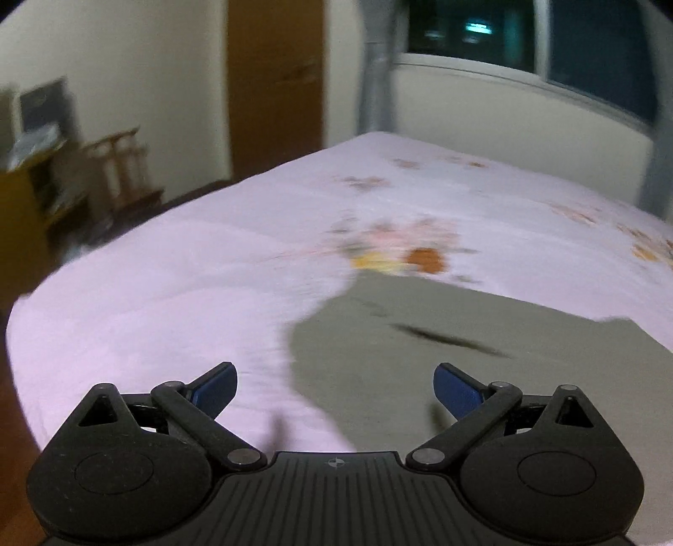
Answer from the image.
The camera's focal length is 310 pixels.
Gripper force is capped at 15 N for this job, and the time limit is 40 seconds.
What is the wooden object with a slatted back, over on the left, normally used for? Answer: Sitting on.
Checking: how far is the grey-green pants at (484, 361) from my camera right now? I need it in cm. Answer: 21.3
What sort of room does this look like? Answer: It looks like a bedroom.
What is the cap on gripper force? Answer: 15 N.
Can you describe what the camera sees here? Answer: A black gripper with blue pads on its fingers is held over a bed with a pale pink floral cover, and a grey-green piece of cloth or clothing lies on it. Behind the bed are a brown door, a window with grey curtains, and a wooden chair near some furniture on the left.
